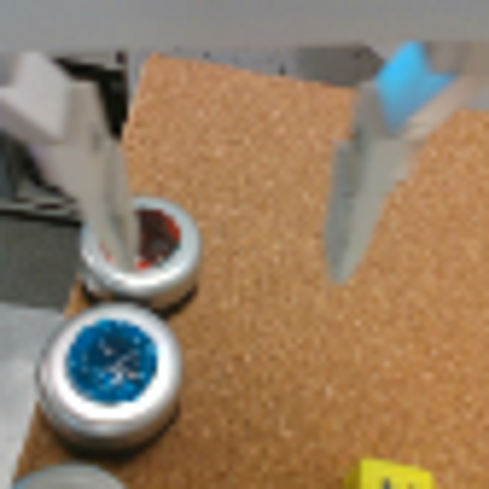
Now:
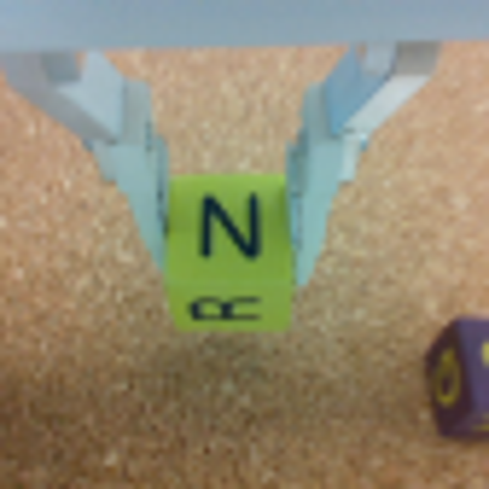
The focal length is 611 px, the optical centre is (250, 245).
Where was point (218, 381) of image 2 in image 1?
out of view
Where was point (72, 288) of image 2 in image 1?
[244, 454]
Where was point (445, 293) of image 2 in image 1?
out of view
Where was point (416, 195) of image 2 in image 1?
out of view
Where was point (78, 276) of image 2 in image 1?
[249, 444]
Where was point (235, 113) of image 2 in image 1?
[384, 314]
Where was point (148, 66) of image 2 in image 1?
[318, 258]
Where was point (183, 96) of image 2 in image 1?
[343, 290]
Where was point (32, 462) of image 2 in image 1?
out of view
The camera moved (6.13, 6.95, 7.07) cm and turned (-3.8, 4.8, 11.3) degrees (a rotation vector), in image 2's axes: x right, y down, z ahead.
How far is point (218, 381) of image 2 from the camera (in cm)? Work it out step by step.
Same point in image 1: out of view, so can't triangulate
Depth by eye ≈ 23.4 cm
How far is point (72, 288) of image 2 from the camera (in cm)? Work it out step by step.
Same point in image 1: (244, 454)
Lens distortion: small
Without the rotation = (244, 454) rotated by (3.8, -4.8, -11.3) degrees = (230, 412)
Disparity in x = 230 − 72 = 158 px
Pixels from centre = 230 − 250 = -20 px
Depth = (focal length × move right − pixels from centre × move ahead) / disparity = (611 × 6.13 − (-20) × 7.07) / 158 = (3745.43 − (-141.4)) / 158 = 3886.83 / 158 = 24.6 cm
